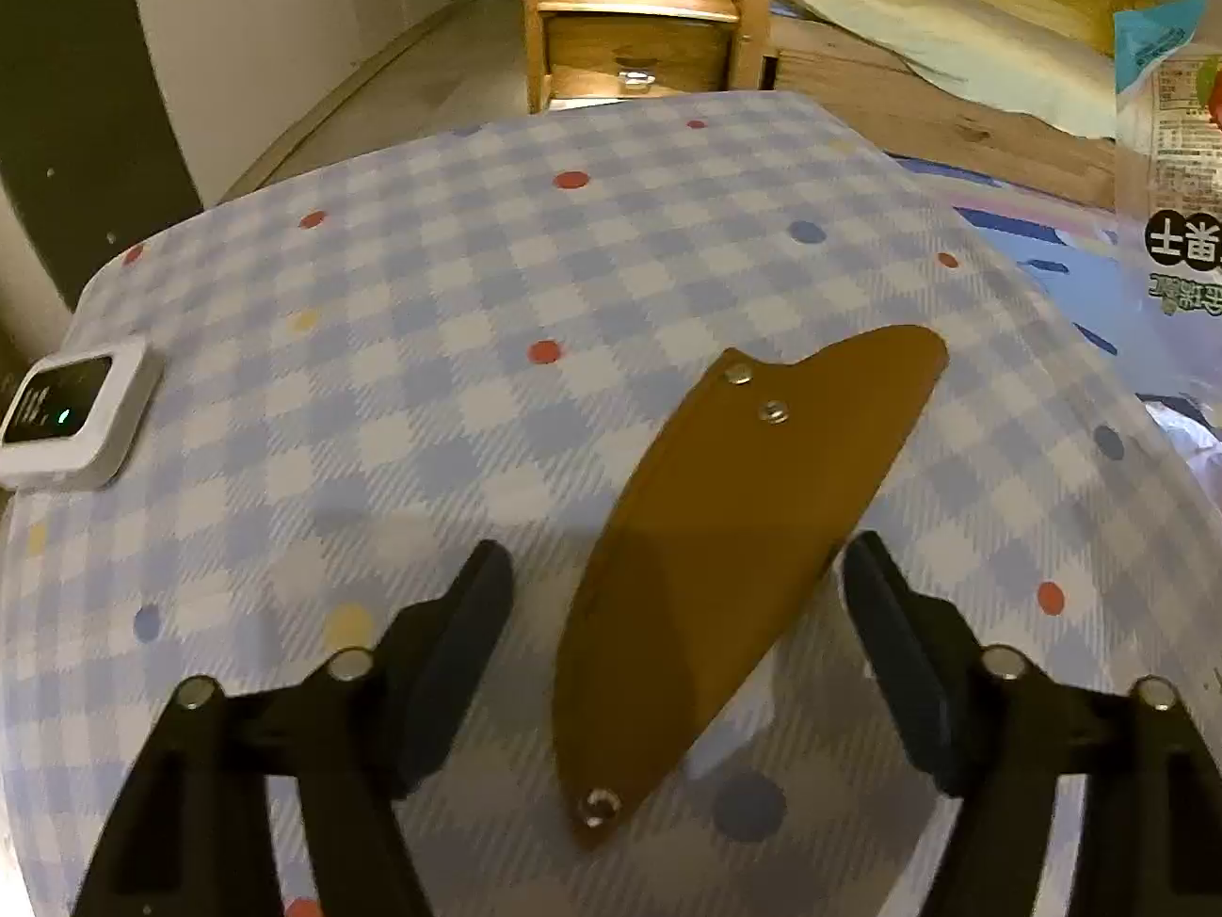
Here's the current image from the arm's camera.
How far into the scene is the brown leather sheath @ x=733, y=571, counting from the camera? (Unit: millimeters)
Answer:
120 millimeters.
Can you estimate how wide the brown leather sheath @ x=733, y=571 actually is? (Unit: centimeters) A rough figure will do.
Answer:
5 centimeters.
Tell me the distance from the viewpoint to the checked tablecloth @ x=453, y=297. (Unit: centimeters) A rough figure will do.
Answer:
18 centimeters.
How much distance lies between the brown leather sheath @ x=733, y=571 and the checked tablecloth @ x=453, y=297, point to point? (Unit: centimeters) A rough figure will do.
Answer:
13 centimeters.
